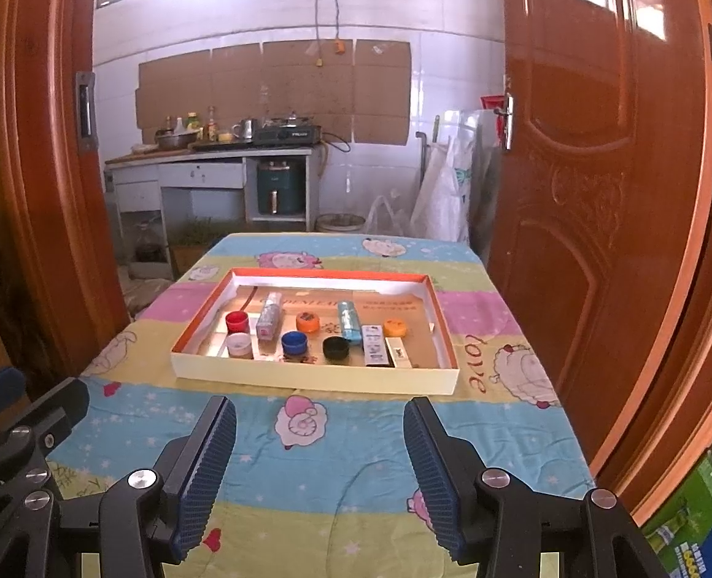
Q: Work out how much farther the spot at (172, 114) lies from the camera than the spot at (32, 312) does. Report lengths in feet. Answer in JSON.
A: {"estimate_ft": 5.9}
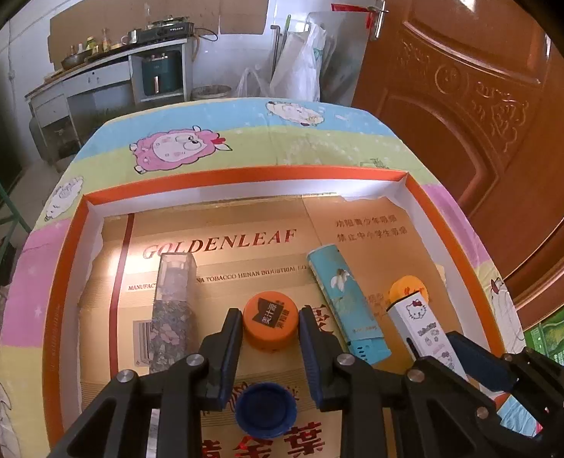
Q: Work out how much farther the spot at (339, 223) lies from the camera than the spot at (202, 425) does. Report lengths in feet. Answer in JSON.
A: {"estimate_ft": 0.3}
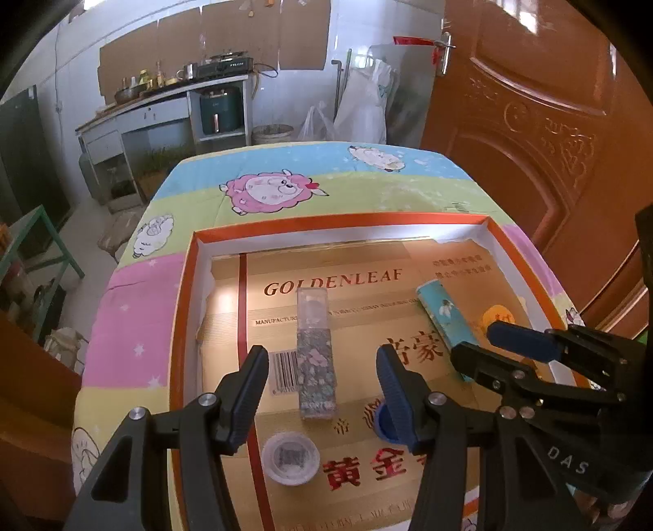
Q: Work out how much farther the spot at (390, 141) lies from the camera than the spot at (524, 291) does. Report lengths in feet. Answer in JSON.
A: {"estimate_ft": 3.6}
